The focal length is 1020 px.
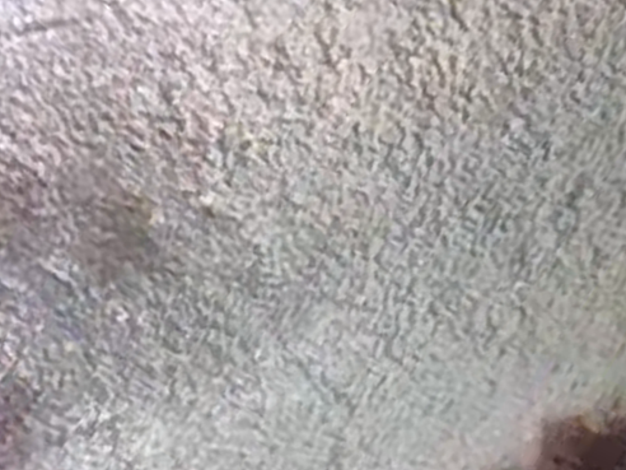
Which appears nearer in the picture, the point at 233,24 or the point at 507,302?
the point at 233,24

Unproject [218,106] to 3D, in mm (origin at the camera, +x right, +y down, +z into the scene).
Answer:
(-84, -113, 912)

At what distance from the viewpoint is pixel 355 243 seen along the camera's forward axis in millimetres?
1046

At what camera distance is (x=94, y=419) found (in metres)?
0.99

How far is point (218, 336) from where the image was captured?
101.3cm

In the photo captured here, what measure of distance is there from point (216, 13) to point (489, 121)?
1.073 ft

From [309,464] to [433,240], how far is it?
29.5 cm

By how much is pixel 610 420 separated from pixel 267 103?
716 millimetres

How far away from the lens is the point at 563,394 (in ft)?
4.32

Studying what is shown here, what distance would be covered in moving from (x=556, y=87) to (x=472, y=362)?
13.18 inches

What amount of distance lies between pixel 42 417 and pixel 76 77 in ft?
1.08

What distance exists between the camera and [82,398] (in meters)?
0.97

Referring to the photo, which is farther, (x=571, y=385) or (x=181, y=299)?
(x=571, y=385)

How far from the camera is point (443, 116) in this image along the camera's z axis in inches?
40.43

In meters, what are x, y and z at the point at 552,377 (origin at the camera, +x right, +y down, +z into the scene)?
(0.304, 0.182, 1.292)

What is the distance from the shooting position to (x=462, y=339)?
1181 mm

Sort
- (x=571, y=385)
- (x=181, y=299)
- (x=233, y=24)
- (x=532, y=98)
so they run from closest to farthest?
(x=233, y=24), (x=181, y=299), (x=532, y=98), (x=571, y=385)

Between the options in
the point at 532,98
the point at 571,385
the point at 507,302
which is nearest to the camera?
the point at 532,98

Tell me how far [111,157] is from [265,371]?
302 millimetres

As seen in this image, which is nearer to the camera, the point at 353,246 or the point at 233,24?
the point at 233,24

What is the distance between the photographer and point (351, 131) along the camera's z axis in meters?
0.99

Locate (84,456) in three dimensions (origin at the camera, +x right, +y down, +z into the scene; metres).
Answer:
(-0.229, 0.221, 0.997)

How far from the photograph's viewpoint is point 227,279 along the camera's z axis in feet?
3.24
